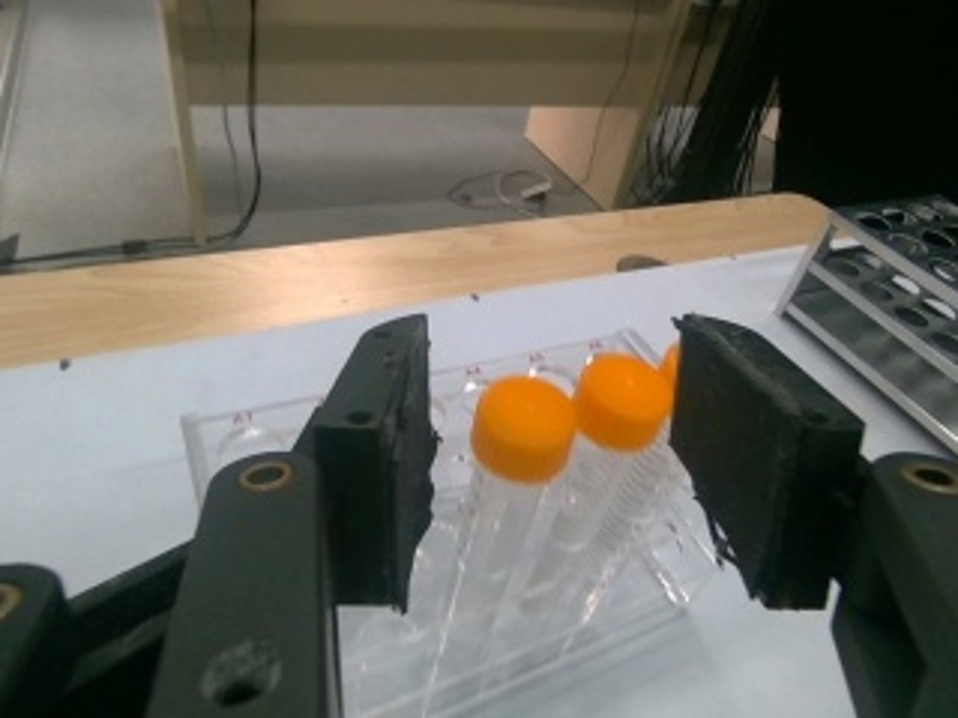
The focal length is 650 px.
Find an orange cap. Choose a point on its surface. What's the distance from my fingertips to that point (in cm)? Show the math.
Where the fingertips would meet: at (545, 370), depth ≈ 11.2 cm
Orange cap: at (525, 414), depth ≈ 13.0 cm
Ahead = object depth - fingertip depth = 13.0 - 11.2 = 1.8 cm
Right of the fingertips ≈ -0.2 cm
Down from the fingertips ≈ 0.9 cm
Straight-line distance = sqrt(ahead^2 + right^2 + down^2) = sqrt(1.8^2 + (-0.2)^2 + 0.9^2) = 2.0 cm
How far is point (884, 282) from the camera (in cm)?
35.5
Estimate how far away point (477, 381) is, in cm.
21.2
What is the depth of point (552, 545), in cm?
16.7
